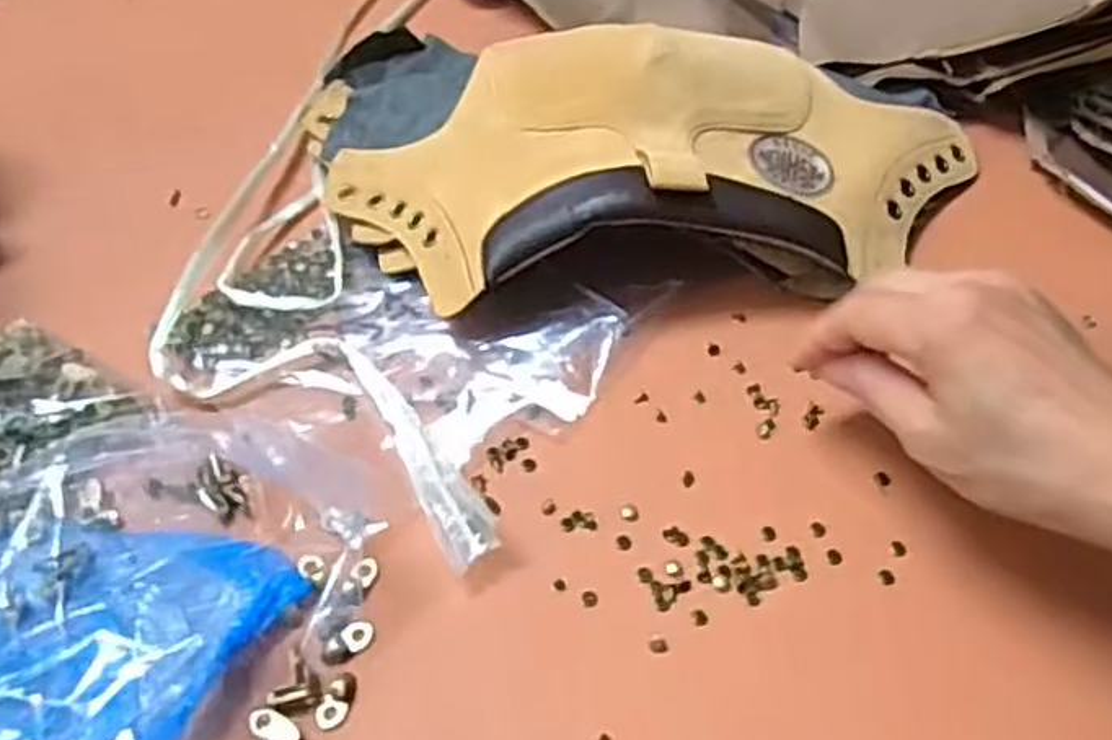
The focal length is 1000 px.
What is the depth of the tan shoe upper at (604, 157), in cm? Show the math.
Endpoints: (324, 178), (976, 161)
Physical size ≈ 29.0 cm
Size in the image = √((976 − 324)² + (178 − 161)²) = 652 px
Distance = focal length × physical size ÷ size in the image = 1000 × 29.0 ÷ 652 = 44.5 cm
